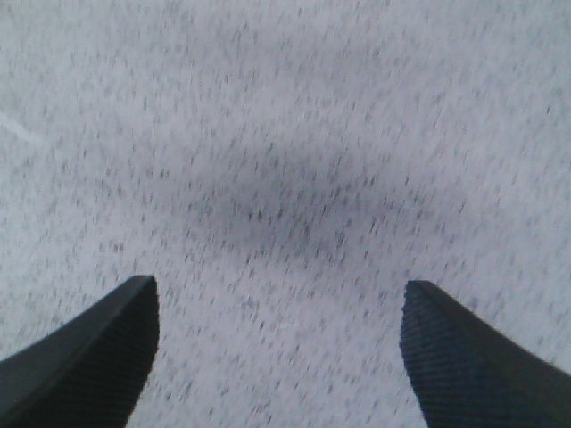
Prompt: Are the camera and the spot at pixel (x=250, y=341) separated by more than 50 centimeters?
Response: no

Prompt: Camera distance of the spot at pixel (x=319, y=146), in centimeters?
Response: approximately 26.6 centimeters

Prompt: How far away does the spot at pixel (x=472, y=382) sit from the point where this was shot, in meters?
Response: approximately 0.082 meters

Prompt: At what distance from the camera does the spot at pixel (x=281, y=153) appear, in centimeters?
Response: approximately 26.7 centimeters

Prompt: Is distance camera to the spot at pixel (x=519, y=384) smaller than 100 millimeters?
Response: yes

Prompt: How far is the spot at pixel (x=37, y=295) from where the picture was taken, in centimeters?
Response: approximately 25.4 centimeters

